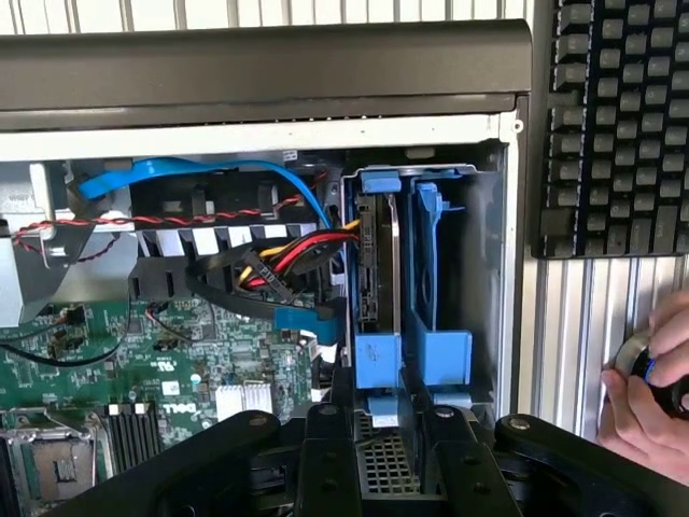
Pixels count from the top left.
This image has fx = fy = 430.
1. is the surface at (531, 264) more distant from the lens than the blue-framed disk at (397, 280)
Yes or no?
yes
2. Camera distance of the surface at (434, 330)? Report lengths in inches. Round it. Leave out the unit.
9
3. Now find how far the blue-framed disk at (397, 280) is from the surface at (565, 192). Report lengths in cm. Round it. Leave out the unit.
19
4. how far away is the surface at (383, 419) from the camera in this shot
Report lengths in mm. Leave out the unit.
203
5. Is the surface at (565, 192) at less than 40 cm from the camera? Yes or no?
yes
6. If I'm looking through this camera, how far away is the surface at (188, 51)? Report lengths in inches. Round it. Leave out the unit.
6
